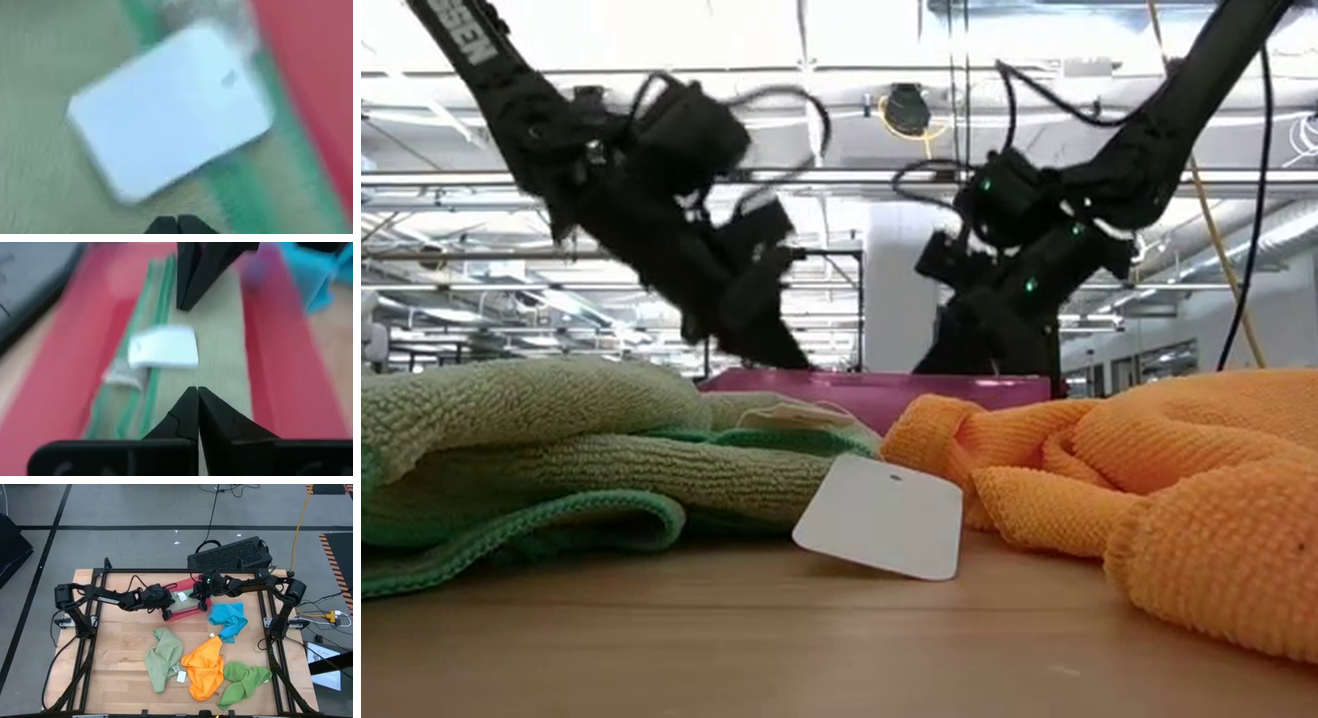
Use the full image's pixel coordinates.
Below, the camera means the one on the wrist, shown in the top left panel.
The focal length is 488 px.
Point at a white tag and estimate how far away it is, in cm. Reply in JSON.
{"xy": [168, 110], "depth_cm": 12.5}
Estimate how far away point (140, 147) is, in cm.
12.1
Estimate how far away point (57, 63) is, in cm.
13.3
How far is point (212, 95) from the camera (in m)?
0.127
